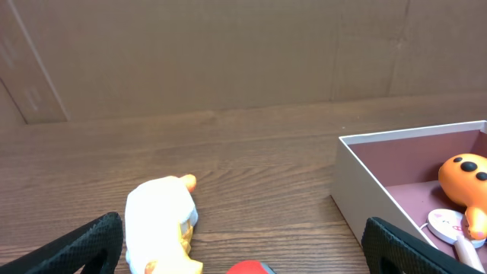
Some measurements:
Relative to my fingers, the dog toy at (x=161, y=214) is on my left.
The left/right gap between the gripper fingers and the orange toy at (x=462, y=174) measures twenty-five centimetres to the right.
In the gripper's forward direction, the gap from the tips to the dog toy at (x=161, y=214) measures twelve centimetres.
From where the picture was taken, the orange toy at (x=462, y=174) is about twenty-eight centimetres away.
